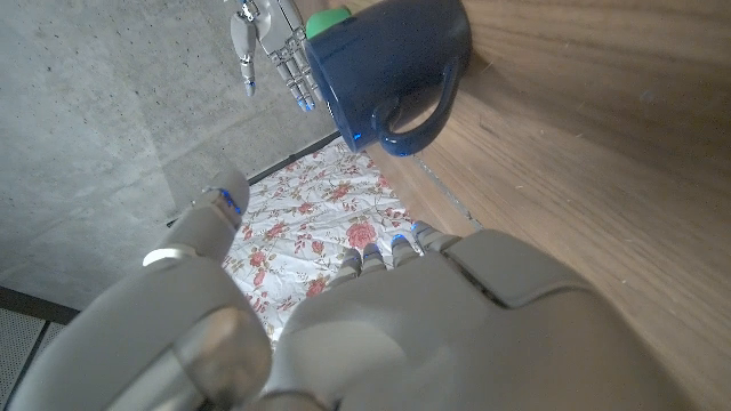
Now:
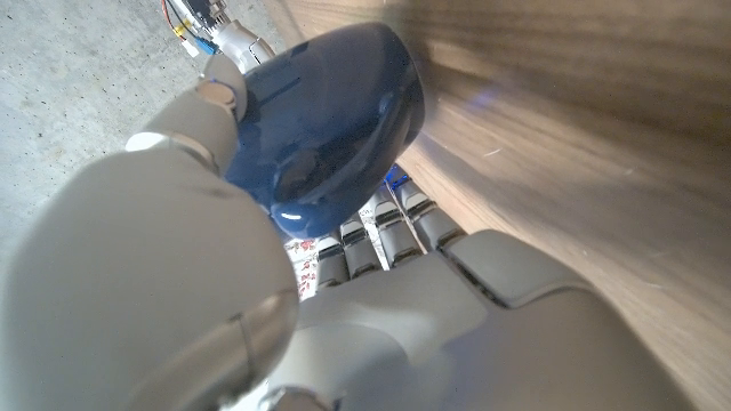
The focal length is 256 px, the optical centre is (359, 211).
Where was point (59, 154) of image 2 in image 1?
[66, 92]
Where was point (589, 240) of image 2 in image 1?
[547, 121]
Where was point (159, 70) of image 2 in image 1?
[175, 21]
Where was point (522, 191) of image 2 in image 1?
[506, 97]
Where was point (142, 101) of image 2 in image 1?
[154, 49]
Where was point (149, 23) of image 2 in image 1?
out of view
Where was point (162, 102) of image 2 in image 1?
[175, 53]
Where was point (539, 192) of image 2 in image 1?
[518, 92]
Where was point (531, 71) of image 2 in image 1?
out of view
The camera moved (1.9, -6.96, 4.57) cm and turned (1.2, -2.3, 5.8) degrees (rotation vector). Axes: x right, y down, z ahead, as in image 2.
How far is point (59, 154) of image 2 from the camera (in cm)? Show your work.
Same point in image 1: (66, 92)
Lens distortion: small, but non-square pixels can throw off triangulation
Depth ≈ 76.9 cm
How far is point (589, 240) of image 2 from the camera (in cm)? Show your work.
Same point in image 1: (547, 121)
Lens distortion: small
Corrected for the turn = (547, 121) rotated by (-1.2, 2.3, -5.8) degrees = (552, 105)
Disparity in y = 105 - 240 = -135 px
Pixels from centre = 105 - 211 = -106 px
Depth = (focal length * move down - pixels from centre * move ahead) / disparity = (256 * (-6.96) - (-106) * 4.57) / (-135) = (-1781.76 - (-484.42)) / (-135) = -1297.34 / (-135) = 9.6 cm
